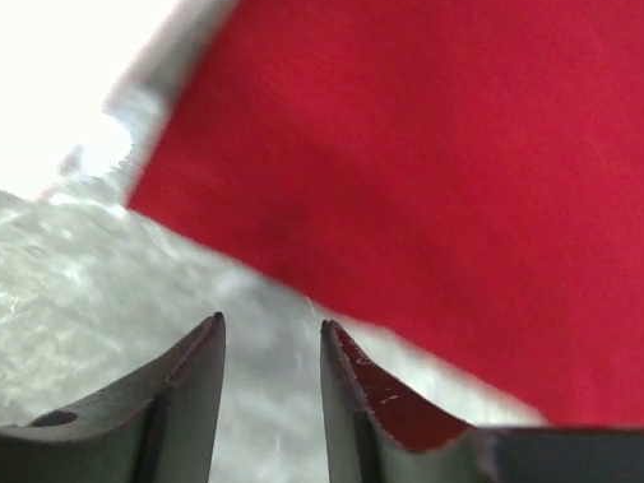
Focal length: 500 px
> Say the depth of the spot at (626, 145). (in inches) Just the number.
7.8
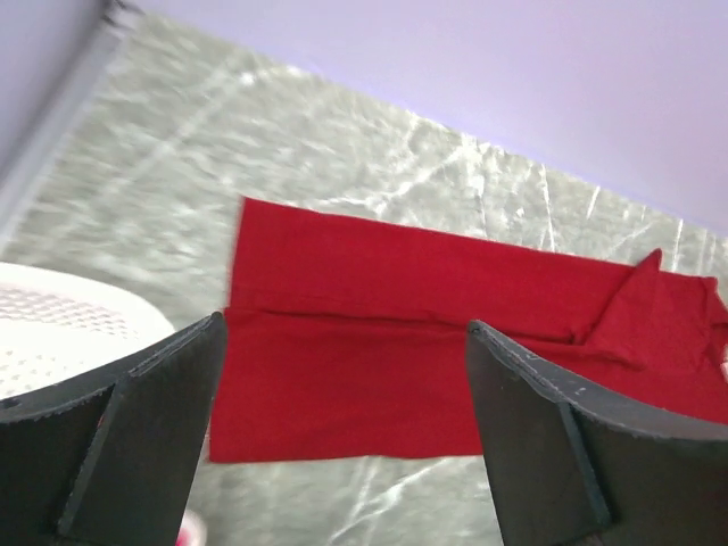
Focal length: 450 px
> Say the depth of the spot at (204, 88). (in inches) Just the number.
19.5
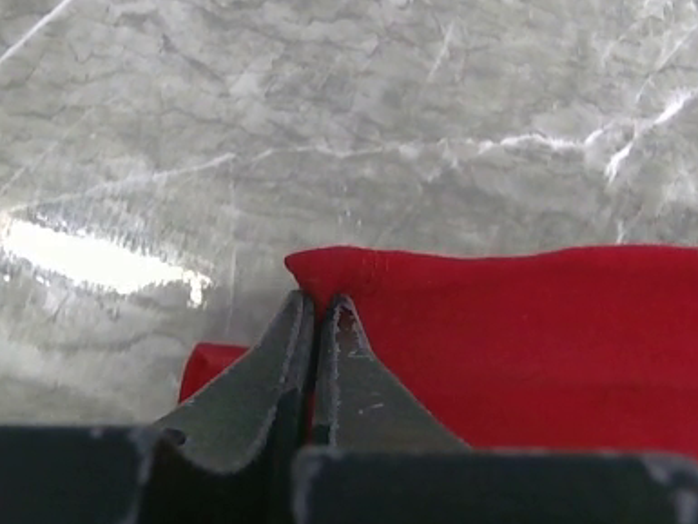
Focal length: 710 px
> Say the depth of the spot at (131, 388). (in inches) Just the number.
10.1
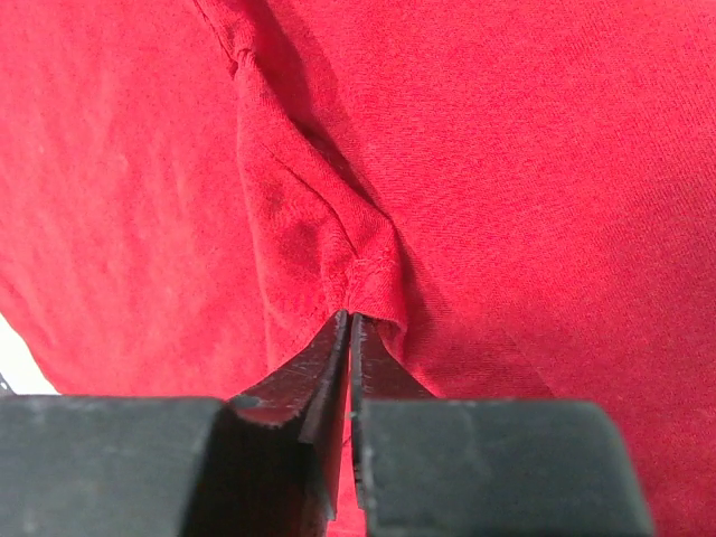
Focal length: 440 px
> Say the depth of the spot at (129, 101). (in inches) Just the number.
7.2
